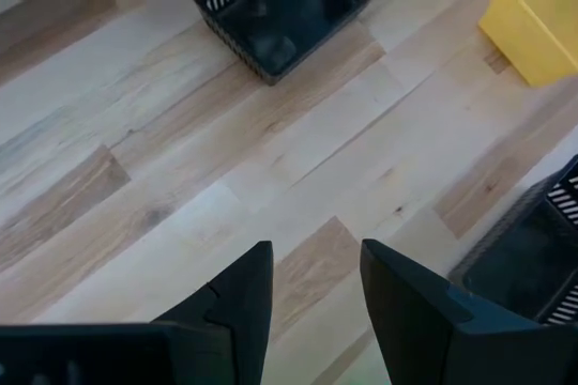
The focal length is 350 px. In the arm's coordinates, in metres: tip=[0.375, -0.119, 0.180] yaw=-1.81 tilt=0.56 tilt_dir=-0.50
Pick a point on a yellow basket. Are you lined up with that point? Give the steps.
Yellow basket: at (546, 41)
Spot straight below the gripper: (262, 261)
Gap right in the image ≈ 0.245 m
Gap up in the image ≈ 0.189 m
Image right, in the arm's axes = (cos(yaw), sin(yaw)) = (cos(-1.81), sin(-1.81)) = (-0.237, -0.972)
Image up, in the arm's axes = (-sin(yaw), cos(yaw)) = (0.972, -0.237)
Move = gap right × image right + gap up × image up = 0.245 × (-0.237, -0.972) + 0.189 × (0.972, -0.237) = (0.126, -0.283) m
Goal = tip + move = (0.375, -0.119) + (0.126, -0.283) = (0.501, -0.402) m
Length of the move = √(0.126² + (-0.283)²) = 0.310 m
Lined up (within 0.02 m)? 0.310 ≥ 0.02, so no
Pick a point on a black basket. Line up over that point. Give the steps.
Black basket: at (544, 265)
Spot straight below the gripper: (262, 261)
Gap right in the image ≈ 0.262 m
Gap up in the image ≈ -0.006 m
Image right, in the arm's axes = (cos(yaw), sin(yaw)) = (cos(-1.81), sin(-1.81)) = (-0.237, -0.972)
Image up, in the arm's axes = (-sin(yaw), cos(yaw)) = (0.972, -0.237)
Move = gap right × image right + gap up × image up = 0.262 × (-0.237, -0.972) + (-0.006) × (0.972, -0.237) = (-0.068, -0.253) m
Goal = tip + move = (0.375, -0.119) + (-0.068, -0.253) = (0.307, -0.372) m
Length of the move = √((-0.068)² + (-0.253)²) = 0.262 m
Lined up before the move (within 0.02 m)? 0.262 ≥ 0.02, so no
